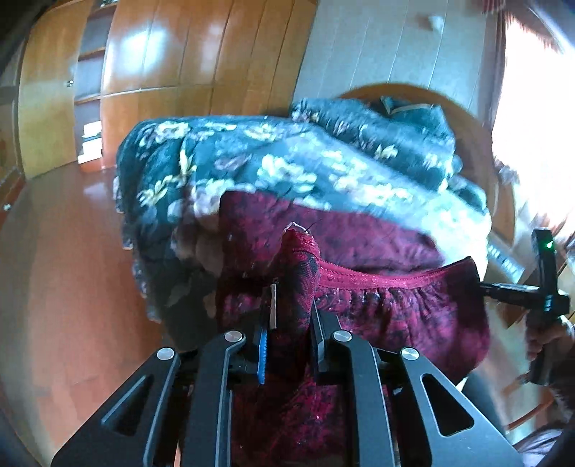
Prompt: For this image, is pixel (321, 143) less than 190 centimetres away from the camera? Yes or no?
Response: yes

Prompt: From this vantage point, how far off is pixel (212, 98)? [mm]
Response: 1802 millimetres

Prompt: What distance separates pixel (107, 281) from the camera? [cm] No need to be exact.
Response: 74 centimetres

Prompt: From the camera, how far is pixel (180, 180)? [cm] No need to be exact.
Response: 45 centimetres

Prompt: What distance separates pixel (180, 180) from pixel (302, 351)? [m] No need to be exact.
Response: 0.47 metres

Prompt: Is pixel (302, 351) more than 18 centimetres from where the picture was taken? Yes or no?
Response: no

